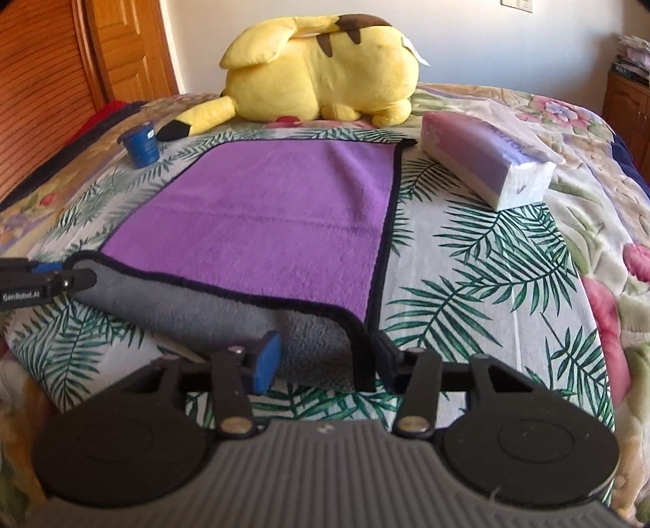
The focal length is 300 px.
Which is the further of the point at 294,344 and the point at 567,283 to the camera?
the point at 567,283

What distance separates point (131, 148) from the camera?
381 millimetres

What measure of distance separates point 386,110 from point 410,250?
1.216ft

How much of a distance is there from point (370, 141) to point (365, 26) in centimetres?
26.4

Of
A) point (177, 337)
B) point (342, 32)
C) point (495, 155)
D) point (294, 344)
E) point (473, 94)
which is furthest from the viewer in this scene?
point (473, 94)

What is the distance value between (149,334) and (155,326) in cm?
1.5

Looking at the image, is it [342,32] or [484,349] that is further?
[342,32]

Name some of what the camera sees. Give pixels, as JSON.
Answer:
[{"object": "grey band", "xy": [211, 309]}]

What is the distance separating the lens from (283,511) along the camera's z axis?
35mm

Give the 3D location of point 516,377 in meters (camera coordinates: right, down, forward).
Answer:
(0.056, 0.033, 0.072)

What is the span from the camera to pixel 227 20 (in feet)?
3.801

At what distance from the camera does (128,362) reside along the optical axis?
16.8 centimetres

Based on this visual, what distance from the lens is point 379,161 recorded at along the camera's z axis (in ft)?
1.069

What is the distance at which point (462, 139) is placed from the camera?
272mm

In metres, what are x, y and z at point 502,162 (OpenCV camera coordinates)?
(0.160, -0.095, 0.229)

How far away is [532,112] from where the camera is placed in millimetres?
540

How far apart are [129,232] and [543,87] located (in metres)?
1.717

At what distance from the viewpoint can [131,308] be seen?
18.4 centimetres
